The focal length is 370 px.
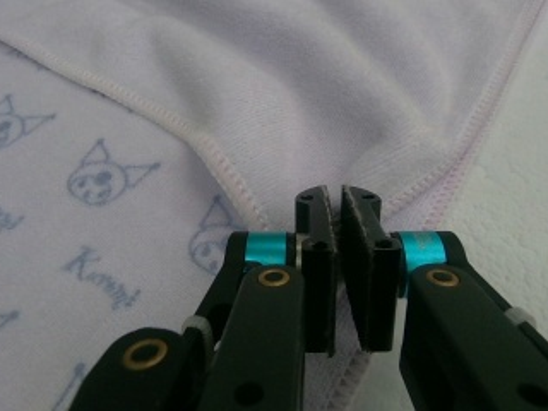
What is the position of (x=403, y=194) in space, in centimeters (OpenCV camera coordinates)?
(3.8, -0.3, 10.7)

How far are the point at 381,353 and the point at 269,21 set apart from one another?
13.6cm

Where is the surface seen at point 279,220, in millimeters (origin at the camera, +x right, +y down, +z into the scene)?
(2, 4, 104)

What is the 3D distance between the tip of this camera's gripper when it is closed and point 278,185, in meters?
0.019

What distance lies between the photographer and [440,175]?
123mm

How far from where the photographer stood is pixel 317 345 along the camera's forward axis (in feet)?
0.258

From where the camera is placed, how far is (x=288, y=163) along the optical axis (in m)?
0.119

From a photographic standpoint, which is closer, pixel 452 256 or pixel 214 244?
pixel 452 256

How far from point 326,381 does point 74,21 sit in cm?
19.7

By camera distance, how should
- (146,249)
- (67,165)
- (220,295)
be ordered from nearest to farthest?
(220,295), (146,249), (67,165)

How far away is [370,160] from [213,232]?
2.12 inches

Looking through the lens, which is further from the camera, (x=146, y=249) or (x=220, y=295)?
(x=146, y=249)

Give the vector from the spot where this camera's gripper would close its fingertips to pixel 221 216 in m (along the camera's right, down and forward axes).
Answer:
(-0.031, -0.003, 0.001)

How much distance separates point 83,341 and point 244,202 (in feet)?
0.195

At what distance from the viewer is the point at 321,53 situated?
0.144 metres

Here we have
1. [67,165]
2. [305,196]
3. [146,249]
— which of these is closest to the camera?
[305,196]

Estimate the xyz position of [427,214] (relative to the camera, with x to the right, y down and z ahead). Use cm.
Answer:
(4.9, 0.3, 11.5)

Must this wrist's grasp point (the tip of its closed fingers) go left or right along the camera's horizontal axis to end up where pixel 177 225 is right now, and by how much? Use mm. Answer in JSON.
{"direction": "left", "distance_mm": 47}

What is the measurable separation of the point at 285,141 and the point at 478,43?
0.104 meters

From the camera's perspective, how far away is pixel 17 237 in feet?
0.414

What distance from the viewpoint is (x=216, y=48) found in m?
0.161

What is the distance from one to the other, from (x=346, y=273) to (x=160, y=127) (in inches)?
3.75

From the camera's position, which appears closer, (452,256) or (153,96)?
(452,256)

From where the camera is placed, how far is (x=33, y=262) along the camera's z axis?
0.396 feet

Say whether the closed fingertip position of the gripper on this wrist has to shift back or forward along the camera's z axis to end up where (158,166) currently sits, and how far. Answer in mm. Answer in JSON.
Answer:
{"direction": "forward", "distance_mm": 24}

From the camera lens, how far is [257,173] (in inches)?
4.46

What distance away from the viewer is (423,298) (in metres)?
0.062
